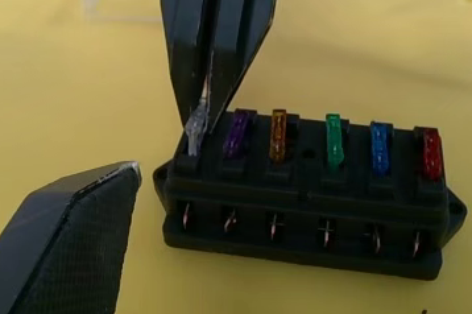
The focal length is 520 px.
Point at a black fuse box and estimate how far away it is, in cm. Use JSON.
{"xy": [295, 210], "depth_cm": 16.2}
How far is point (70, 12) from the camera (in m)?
0.294
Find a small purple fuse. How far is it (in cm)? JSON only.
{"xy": [234, 144], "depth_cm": 16.9}
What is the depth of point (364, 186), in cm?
16.2
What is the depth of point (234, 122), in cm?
17.6
